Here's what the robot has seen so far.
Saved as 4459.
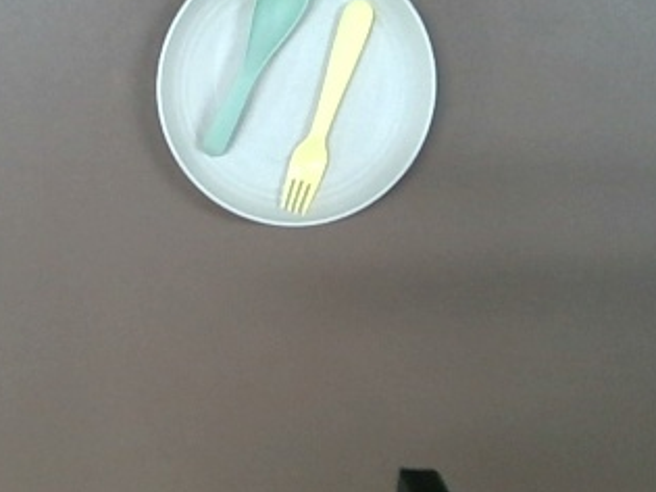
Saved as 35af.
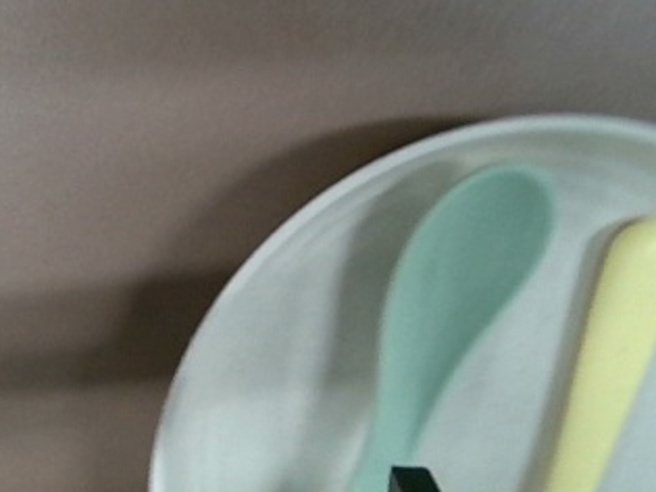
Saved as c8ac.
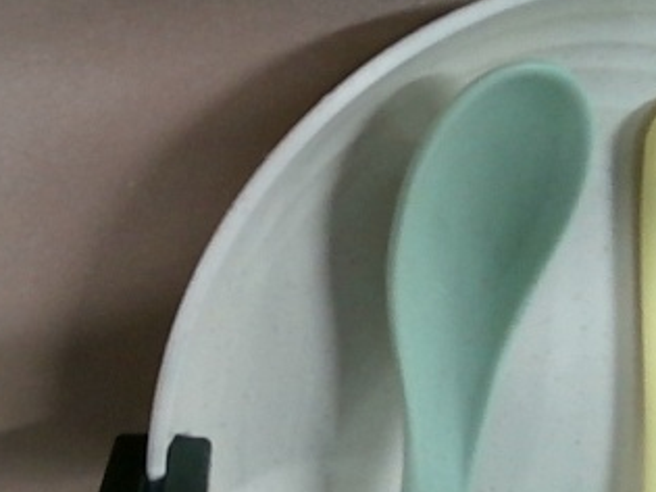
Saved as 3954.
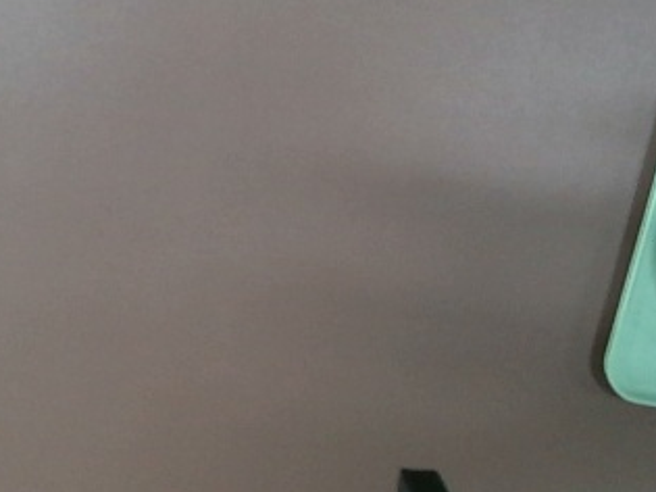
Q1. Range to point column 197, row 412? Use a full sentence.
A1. The distance between the lens and point column 197, row 412 is 63.2 centimeters.

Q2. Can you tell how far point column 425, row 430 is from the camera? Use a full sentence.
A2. Along the camera's viewing axis, point column 425, row 430 is 67.0 centimeters out.

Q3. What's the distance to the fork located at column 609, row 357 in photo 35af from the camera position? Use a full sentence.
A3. The range from the camera to the fork located at column 609, row 357 in photo 35af is 24.7 centimeters.

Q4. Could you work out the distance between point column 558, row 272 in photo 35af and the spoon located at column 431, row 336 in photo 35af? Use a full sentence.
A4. Going straight from point column 558, row 272 in photo 35af to the spoon located at column 431, row 336 in photo 35af covers 4.4 centimeters.

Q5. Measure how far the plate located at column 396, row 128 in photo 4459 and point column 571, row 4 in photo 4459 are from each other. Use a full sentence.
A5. As the crow flies, the plate located at column 396, row 128 in photo 4459 to point column 571, row 4 in photo 4459 is 15.5 centimeters.

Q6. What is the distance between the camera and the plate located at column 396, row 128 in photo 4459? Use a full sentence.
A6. The depth at the plate located at column 396, row 128 in photo 4459 is 60.8 centimeters.

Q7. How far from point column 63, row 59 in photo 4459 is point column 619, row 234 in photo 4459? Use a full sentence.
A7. Measured point to point, point column 619, row 234 in photo 4459 and point column 63, row 59 in photo 4459 are 44.2 centimeters apart.

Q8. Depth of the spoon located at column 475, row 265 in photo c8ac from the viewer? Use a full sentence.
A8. The distance from the camera to the spoon located at column 475, row 265 in photo c8ac is 16.7 centimeters.

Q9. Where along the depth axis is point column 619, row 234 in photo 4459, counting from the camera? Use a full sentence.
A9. The distance from the camera to point column 619, row 234 in photo 4459 is 65.5 centimeters.

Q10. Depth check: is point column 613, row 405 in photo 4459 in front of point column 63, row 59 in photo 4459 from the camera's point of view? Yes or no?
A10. no

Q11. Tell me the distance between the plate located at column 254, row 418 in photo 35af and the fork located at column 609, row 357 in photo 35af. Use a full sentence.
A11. The direct distance between the plate located at column 254, row 418 in photo 35af and the fork located at column 609, row 357 in photo 35af works out to 10.3 centimeters.

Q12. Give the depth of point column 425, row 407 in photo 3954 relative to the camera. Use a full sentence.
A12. Point column 425, row 407 in photo 3954 appears at a camera distance of 66.6 centimeters.

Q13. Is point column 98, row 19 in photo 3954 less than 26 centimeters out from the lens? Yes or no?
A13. no

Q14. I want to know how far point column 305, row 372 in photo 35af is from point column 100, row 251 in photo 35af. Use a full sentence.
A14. The direct distance between point column 305, row 372 in photo 35af and point column 100, row 251 in photo 35af works out to 6.8 centimeters.

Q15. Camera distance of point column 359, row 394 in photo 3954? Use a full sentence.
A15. Looking through the camera, point column 359, row 394 in photo 3954 is about 65.4 centimeters away.

